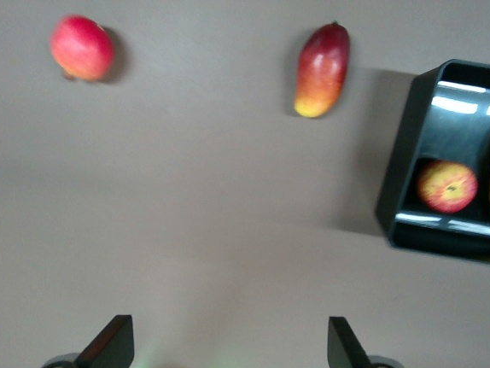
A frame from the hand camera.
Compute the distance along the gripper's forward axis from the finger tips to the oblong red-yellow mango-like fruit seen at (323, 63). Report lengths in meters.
about 0.281 meters
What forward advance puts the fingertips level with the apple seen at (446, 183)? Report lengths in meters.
about 0.295 meters
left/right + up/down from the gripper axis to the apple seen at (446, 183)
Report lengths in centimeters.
right by 27.9 centimeters, up by 7.2 centimeters
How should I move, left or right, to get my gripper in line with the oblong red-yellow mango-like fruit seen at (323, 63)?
right
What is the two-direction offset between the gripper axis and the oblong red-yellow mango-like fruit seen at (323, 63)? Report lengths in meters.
right by 0.103 meters, up by 0.225 meters
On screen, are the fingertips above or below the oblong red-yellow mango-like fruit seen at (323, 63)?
below
